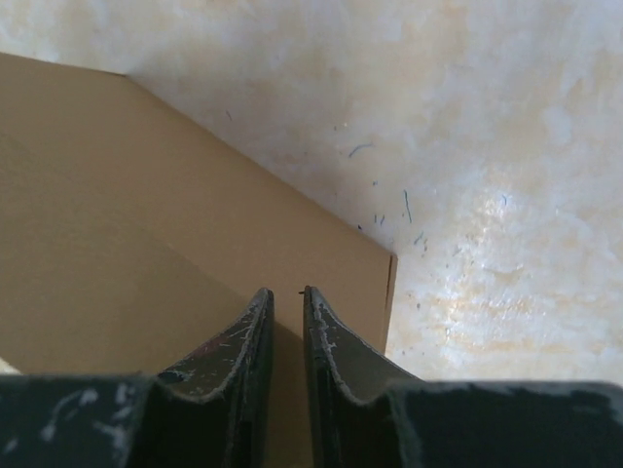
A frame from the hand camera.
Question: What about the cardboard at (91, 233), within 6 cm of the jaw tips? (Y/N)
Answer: N

